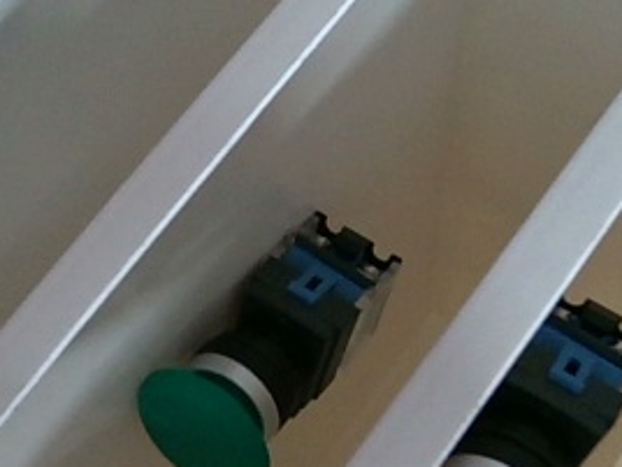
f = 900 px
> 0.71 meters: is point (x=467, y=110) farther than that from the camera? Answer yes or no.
No.
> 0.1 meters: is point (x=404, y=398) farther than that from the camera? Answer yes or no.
Yes.
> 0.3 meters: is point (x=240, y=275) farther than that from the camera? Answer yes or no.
No.
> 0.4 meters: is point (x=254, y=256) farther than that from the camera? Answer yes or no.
No.
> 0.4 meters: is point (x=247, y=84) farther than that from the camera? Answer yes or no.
No.
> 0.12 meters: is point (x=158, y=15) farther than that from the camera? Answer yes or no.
Yes.
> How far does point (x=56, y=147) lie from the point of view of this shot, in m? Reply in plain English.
Approximately 0.229 meters.
